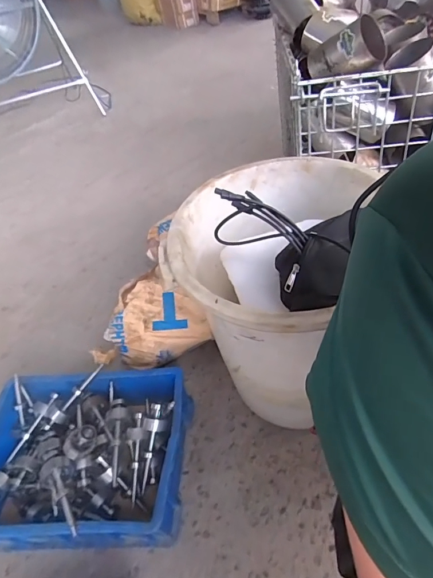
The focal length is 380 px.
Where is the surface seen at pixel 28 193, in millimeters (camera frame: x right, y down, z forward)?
(-856, -451, 1797)

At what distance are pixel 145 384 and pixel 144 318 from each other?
151 millimetres

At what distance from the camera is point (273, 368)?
0.633 metres

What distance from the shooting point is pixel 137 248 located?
135.2 centimetres

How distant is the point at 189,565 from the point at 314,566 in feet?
0.746

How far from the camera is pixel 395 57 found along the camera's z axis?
649 millimetres

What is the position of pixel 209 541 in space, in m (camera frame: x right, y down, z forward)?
(-0.007, 0.470, 0.776)

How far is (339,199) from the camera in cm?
72.6

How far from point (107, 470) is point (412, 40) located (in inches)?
39.13

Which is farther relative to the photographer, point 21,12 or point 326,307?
point 21,12

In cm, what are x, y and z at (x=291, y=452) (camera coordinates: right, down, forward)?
(16.6, 34.5, 84.2)

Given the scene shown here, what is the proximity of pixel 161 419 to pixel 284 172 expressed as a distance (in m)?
0.558

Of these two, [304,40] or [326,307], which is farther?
[304,40]

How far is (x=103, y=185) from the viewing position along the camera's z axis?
1.645 metres

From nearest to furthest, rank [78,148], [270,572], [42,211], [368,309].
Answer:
[368,309]
[270,572]
[42,211]
[78,148]

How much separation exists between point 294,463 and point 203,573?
249mm

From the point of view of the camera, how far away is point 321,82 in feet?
2.048

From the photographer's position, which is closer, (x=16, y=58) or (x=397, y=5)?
(x=397, y=5)

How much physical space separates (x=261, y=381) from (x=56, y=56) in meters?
2.594

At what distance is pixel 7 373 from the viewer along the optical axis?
113.9cm

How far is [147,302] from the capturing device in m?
0.938

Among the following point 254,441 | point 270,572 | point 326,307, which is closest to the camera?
point 326,307

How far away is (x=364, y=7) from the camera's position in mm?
948
